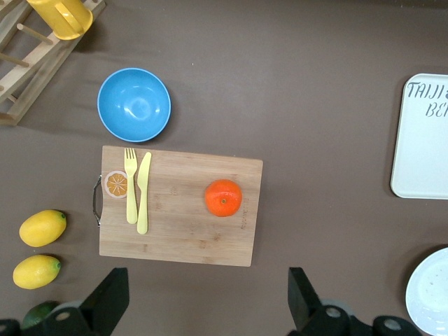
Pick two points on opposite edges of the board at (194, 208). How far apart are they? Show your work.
True size ~ 32.2 cm
Edges: (103, 200), (256, 214)
Apparent size = sqrt((256 - 103)**2 + (214 - 200)**2) = 154 px
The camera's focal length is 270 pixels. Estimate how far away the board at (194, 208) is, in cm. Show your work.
Depth = focal length * true size / apparent size = 270 * 32.2 / 154 = 56.5 cm
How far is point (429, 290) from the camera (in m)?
0.639
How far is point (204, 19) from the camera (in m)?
0.531
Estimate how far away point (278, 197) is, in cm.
59.1
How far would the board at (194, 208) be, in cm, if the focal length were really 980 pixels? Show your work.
Depth = focal length * true size / apparent size = 980 * 32.2 / 154 = 204.9 cm
